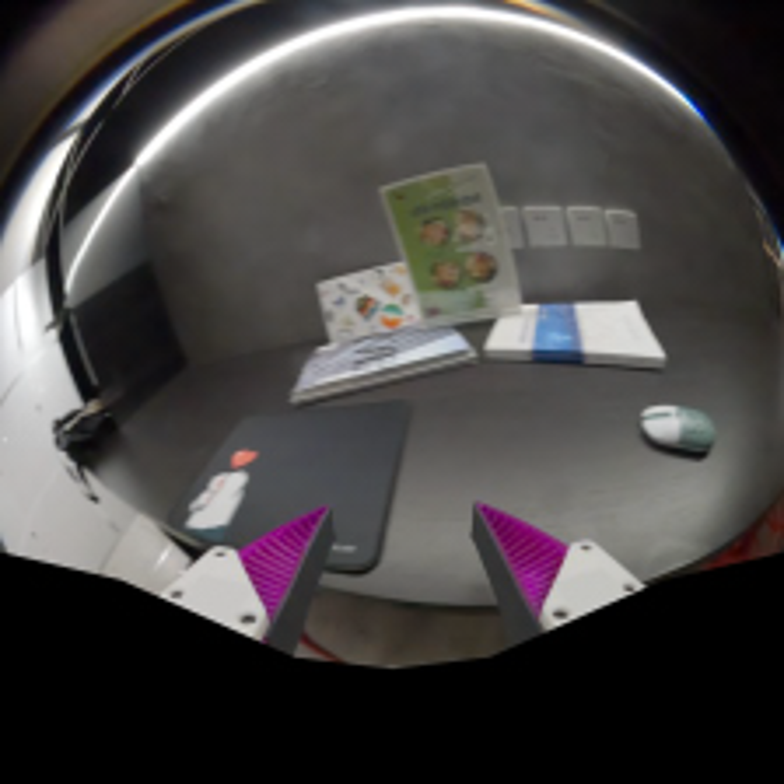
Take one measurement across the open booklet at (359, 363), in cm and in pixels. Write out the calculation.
True span ≈ 30.8 cm
Opposite edges: (297, 378), (465, 340)
Apparent span = √((465 - 297)² + (378 - 340)²) = 172 px
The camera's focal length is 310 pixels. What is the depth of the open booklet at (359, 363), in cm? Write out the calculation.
Depth = focal length · true span / apparent span = 310 · 30.8 / 172 = 55.5 cm
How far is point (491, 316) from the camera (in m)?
0.576
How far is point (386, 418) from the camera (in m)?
0.388
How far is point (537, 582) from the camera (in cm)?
7.8
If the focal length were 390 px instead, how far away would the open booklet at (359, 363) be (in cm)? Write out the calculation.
Depth = focal length · true span / apparent span = 390 · 30.8 / 172 = 69.8 cm
